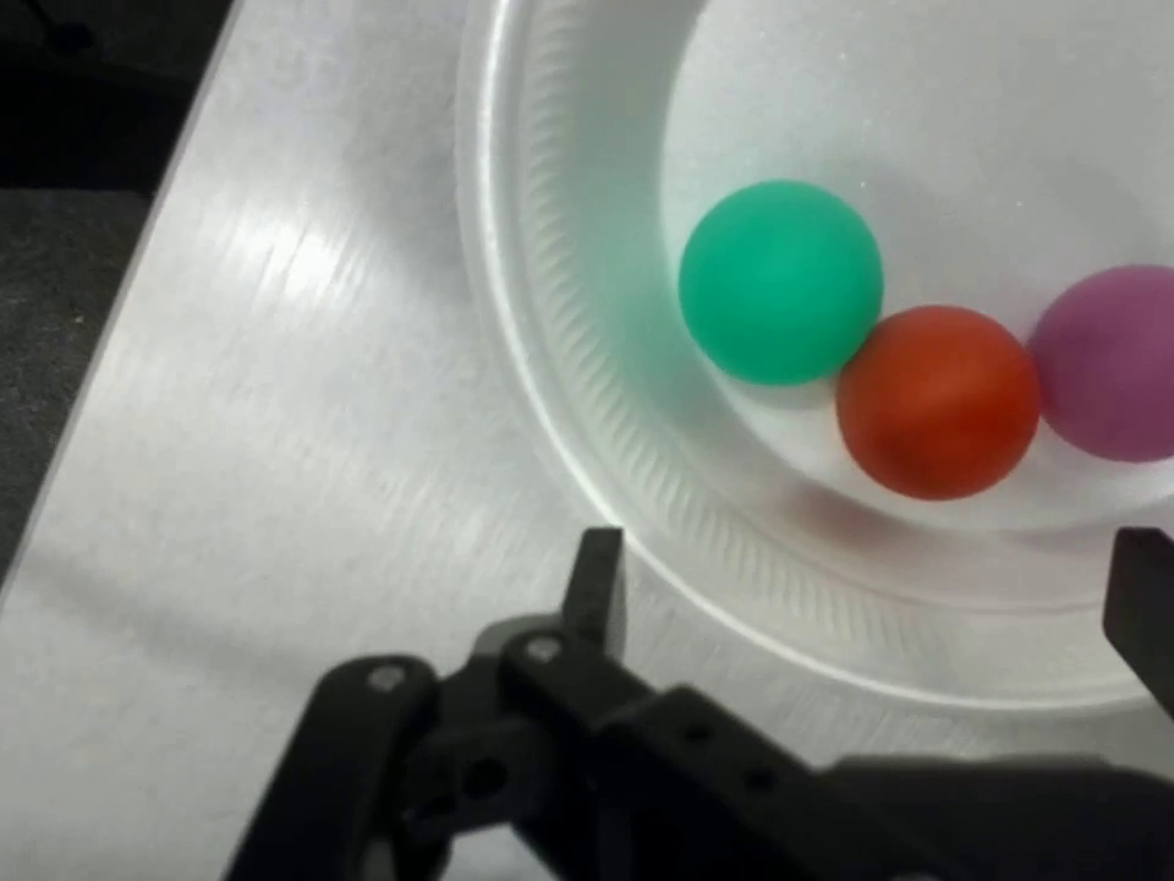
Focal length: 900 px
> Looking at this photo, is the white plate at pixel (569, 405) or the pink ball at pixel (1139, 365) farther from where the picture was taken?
white plate
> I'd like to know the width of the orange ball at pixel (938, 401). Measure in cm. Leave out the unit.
3.7
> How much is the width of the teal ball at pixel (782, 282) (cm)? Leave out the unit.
4.1
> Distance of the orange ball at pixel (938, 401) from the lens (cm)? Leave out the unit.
16.6
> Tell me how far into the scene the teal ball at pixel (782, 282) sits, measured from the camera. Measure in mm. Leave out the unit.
167
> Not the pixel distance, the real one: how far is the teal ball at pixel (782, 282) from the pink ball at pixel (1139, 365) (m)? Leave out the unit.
0.066
